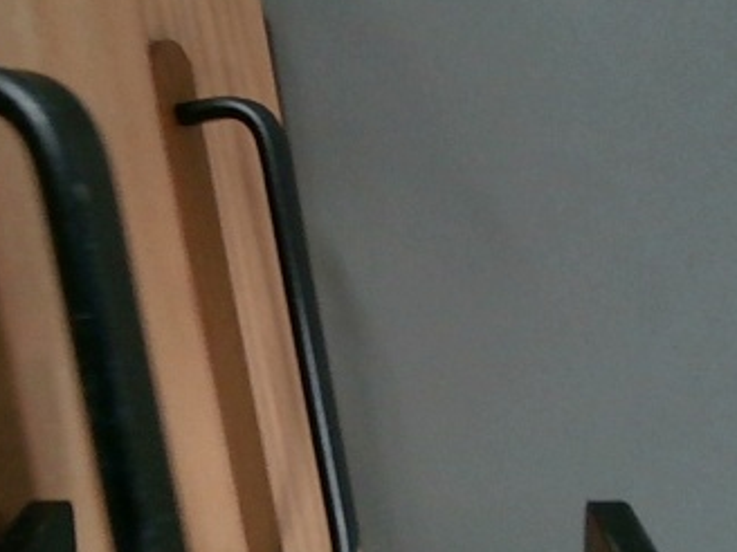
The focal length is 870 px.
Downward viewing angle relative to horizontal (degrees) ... 74
